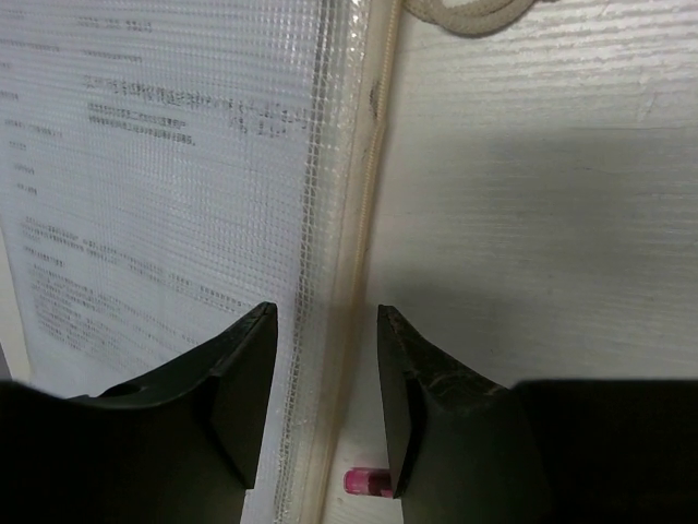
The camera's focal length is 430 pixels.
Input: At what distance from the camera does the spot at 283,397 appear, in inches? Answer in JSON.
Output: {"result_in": 7.6}
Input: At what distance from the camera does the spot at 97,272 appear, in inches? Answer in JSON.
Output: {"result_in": 9.2}
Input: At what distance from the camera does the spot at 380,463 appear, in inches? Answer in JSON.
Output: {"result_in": 7.0}
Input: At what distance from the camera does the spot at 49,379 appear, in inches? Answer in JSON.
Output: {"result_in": 11.9}
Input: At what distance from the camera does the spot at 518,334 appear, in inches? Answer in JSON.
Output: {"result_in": 5.3}
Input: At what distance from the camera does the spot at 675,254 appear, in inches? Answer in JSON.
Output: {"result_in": 4.3}
